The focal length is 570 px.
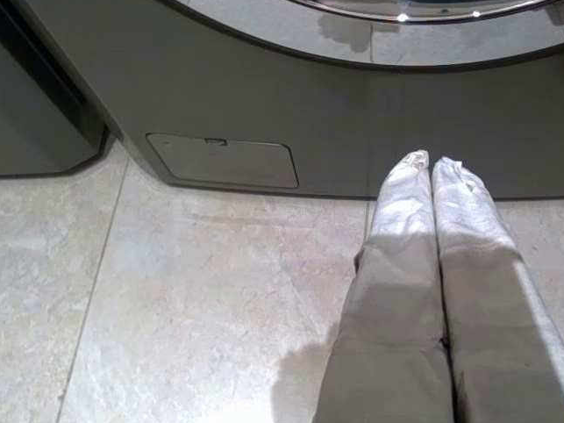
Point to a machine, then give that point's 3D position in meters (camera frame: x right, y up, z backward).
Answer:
(430, 111), at (0.144, 0.097, -0.560)

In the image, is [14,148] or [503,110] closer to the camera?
[503,110]

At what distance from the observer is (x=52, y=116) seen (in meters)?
0.726

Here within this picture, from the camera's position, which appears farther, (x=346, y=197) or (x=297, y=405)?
(x=346, y=197)

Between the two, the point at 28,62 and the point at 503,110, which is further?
the point at 28,62

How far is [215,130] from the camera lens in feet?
2.129

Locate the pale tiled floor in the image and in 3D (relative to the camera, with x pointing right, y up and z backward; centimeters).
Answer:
[80, 332], at (-24.3, -14.8, -77.0)

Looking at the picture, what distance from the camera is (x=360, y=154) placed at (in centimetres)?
65.4

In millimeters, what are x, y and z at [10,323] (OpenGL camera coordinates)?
(-330, -139, -790)

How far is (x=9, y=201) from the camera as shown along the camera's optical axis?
85.2 centimetres

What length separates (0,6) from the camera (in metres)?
0.600

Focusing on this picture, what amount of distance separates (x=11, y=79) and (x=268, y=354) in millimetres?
408

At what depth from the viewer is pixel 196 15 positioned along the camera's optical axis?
0.470 metres

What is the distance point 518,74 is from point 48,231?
0.626 metres

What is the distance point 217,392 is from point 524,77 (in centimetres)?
48.9

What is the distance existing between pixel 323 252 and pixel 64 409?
35.5 centimetres

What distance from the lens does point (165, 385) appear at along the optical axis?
725 mm

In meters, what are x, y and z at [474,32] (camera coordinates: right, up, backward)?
(0.149, 0.139, -0.441)

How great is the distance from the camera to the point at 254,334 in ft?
2.403
